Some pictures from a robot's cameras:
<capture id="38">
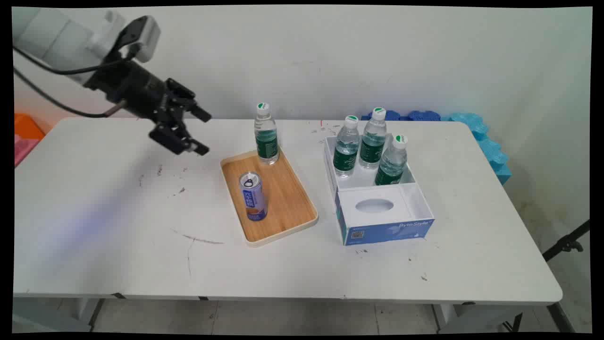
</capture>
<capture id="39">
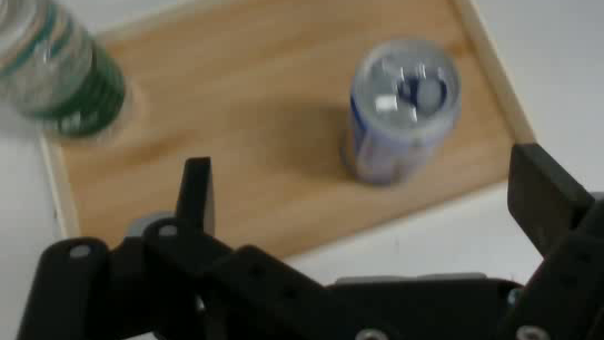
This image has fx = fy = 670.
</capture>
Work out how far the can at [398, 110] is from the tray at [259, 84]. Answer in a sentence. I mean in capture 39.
A straight line from the can at [398, 110] to the tray at [259, 84] would be 0.147 m long.
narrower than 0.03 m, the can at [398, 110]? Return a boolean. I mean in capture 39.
False
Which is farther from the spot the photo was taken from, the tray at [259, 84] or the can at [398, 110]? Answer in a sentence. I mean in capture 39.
From the camera's viewpoint, the farther of the tray at [259, 84] and the can at [398, 110] is the tray.
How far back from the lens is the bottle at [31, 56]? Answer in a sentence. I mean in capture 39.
From the look of it, the bottle at [31, 56] is 0.331 m from the camera.
